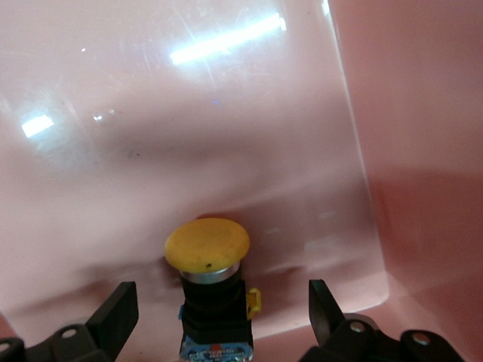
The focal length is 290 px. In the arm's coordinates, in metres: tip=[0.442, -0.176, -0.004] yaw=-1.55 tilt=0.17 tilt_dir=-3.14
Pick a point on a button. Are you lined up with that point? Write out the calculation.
Button: at (209, 283)
Going straight down, the gripper lands at: (224, 288)
Offset right in the image ≈ -0.006 m
Offset up in the image ≈ 0.021 m
Image right, in the arm's axes = (cos(yaw), sin(yaw)) = (cos(-1.55), sin(-1.55)) = (0.021, -1.000)
Image up, in the arm's axes = (-sin(yaw), cos(yaw)) = (1.000, 0.021)
Move = offset right × image right + offset up × image up = -0.006 × (0.021, -1.000) + 0.021 × (1.000, 0.021) = (0.021, 0.006) m
New position = tip + move = (0.442, -0.176) + (0.021, 0.006) = (0.463, -0.170) m
Distance to move = √(0.021² + 0.006²) = 0.022 m
Lined up (within 0.02 m)? 0.022 ≥ 0.02, so no
